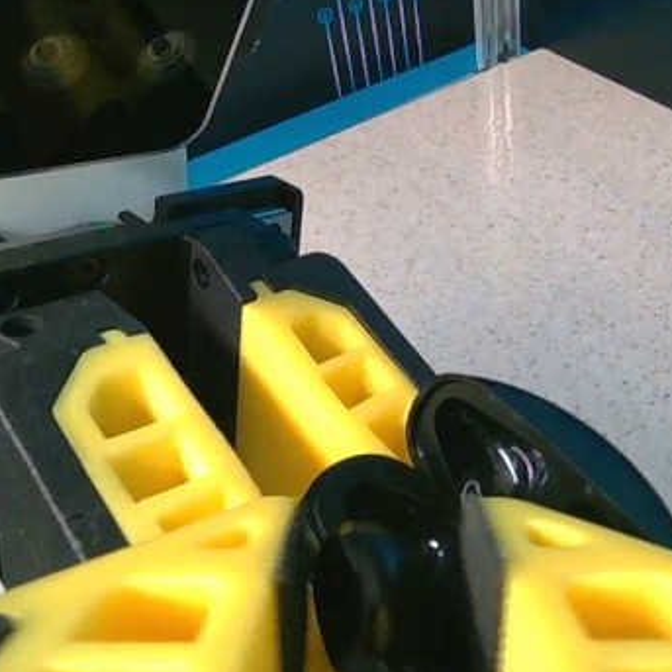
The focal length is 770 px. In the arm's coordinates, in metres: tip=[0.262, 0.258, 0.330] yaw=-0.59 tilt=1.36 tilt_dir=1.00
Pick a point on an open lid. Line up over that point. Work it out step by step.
Open lid: at (539, 463)
Going straight down, the gripper lands at: (386, 535)
Offset right in the image ≈ 0.020 m
Offset up in the image ≈ 0.011 m
Image right, in the arm's axes = (cos(yaw), sin(yaw)) = (cos(-0.59), sin(-0.59)) = (0.831, -0.556)
Image up, in the arm's axes = (-sin(yaw), cos(yaw)) = (0.556, 0.831)
Move = offset right × image right + offset up × image up = 0.020 × (0.831, -0.556) + 0.011 × (0.556, 0.831) = (0.023, -0.002) m
Goal = tip + move = (0.262, 0.258) + (0.023, -0.002) = (0.285, 0.256) m
Distance to move = √(0.023² + (-0.002)²) = 0.023 m
Lined up to begin with (within 0.02 m)? 0.023 ≥ 0.02, so no
